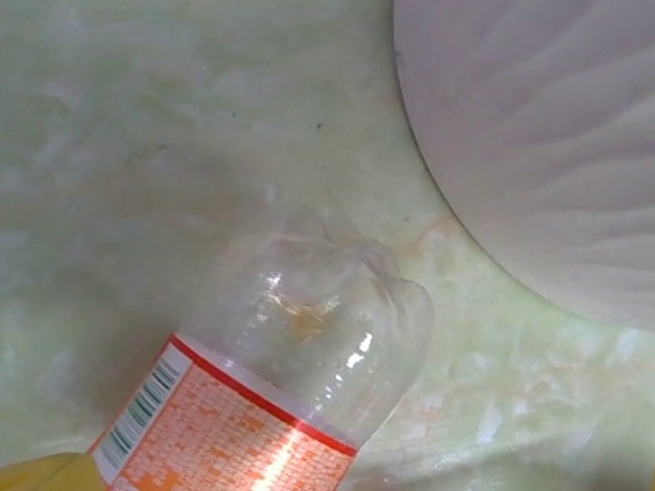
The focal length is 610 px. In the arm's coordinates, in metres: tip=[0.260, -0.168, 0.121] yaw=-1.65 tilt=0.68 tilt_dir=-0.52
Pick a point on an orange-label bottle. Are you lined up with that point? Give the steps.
Orange-label bottle: at (235, 468)
Where the gripper would land if lowered vertically: (306, 405)
Gap right in the image ≈ -0.016 m
Gap up in the image ≈ -0.013 m
Image right, in the arm's axes = (cos(yaw), sin(yaw)) = (cos(-1.65), sin(-1.65)) = (-0.079, -0.997)
Image up, in the arm's axes = (-sin(yaw), cos(yaw)) = (0.997, -0.079)
Move = gap right · image right + gap up · image up = -0.016 · (-0.079, -0.997) + (-0.013) · (0.997, -0.079) = (-0.012, 0.017) m
Target = tip + move = (0.260, -0.168) + (-0.012, 0.017) = (0.248, -0.151) m
Length of the move = √((-0.012)² + 0.017²) = 0.021 m
Lined up (within 0.02 m)? 0.021 ≥ 0.02, so no
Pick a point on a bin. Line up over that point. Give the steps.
Bin: at (647, 118)
Where the gripper would land if lowered vertically: (306, 405)
Gap right in the image ≈ 0.053 m
Gap up in the image ≈ 0.057 m
Image right, in the arm's axes = (cos(yaw), sin(yaw)) = (cos(-1.65), sin(-1.65)) = (-0.079, -0.997)
Image up, in the arm's axes = (-sin(yaw), cos(yaw)) = (0.997, -0.079)
Move = gap right · image right + gap up · image up = 0.053 · (-0.079, -0.997) + 0.057 · (0.997, -0.079) = (0.053, -0.057) m
Target = tip + move = (0.260, -0.168) + (0.053, -0.057) = (0.313, -0.225) m
Length of the move = √(0.053² + (-0.057)²) = 0.078 m
Lined up before the move (within 0.02 m)? 0.078 ≥ 0.02, so no
